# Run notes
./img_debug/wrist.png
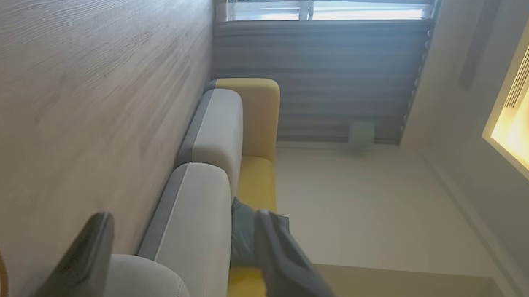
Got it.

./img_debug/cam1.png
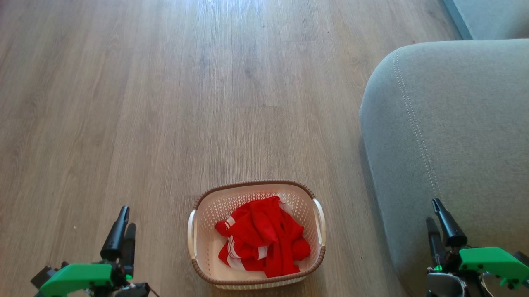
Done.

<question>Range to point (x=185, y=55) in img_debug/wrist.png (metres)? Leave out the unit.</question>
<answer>2.20</answer>
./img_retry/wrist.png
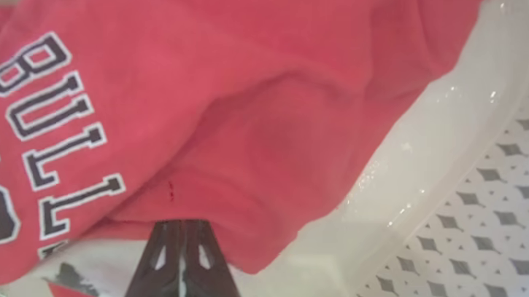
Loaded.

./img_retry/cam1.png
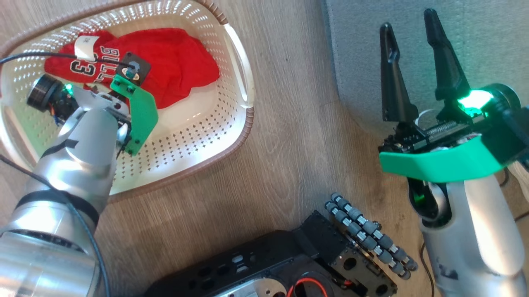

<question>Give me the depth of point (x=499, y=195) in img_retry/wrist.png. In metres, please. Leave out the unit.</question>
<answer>0.16</answer>
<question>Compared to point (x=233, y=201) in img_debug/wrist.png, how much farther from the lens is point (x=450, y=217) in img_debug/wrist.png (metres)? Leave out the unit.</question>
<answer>0.99</answer>
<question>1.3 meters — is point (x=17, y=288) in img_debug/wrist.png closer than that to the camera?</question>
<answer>Yes.</answer>
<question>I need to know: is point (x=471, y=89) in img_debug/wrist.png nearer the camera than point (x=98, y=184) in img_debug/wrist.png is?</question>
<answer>No.</answer>
